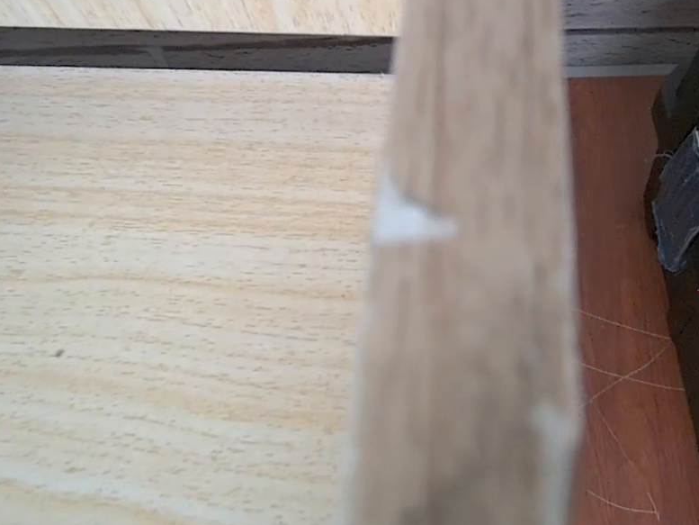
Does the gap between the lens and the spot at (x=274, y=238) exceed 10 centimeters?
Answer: Yes.
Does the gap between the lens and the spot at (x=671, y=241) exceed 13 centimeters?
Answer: Yes.
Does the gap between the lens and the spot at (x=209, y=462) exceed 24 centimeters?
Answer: No.
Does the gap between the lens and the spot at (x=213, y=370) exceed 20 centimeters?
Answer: No.
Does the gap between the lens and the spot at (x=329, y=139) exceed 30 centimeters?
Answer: No.
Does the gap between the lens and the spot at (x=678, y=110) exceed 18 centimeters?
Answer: Yes.
